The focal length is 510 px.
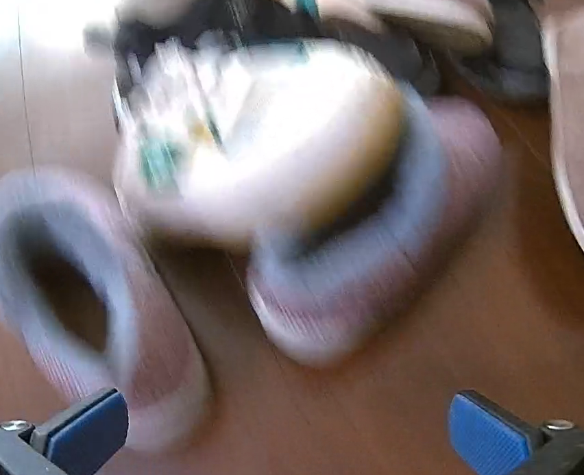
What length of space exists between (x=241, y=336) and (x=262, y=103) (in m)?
0.164

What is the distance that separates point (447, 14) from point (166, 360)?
0.322 meters

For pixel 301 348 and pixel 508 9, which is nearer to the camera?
pixel 301 348

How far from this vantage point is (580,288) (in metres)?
0.334

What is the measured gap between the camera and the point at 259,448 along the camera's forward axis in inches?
11.76

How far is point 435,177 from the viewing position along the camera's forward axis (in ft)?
0.820

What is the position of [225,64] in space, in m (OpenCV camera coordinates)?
(-0.035, -0.094, 0.263)

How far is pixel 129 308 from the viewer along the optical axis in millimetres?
245

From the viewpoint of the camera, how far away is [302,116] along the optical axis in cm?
23.0

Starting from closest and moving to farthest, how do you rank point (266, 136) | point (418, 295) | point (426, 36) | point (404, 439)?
point (266, 136), point (404, 439), point (418, 295), point (426, 36)

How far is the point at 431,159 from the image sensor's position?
9.86 inches

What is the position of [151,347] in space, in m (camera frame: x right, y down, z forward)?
(-0.072, 0.055, 0.251)

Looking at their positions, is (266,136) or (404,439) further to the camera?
(404,439)

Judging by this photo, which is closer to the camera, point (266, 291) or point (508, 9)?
point (266, 291)

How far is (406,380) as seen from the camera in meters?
0.313

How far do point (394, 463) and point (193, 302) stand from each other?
175 millimetres

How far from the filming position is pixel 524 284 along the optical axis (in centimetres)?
34.0

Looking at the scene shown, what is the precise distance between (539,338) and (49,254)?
0.317 meters

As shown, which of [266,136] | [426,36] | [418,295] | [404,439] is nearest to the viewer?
[266,136]

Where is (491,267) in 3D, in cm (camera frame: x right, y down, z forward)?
(14.3, 2.0, 34.9)

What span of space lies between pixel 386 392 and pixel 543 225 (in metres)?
0.183

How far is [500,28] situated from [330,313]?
0.314m

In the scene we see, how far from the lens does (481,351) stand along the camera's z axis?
318 millimetres
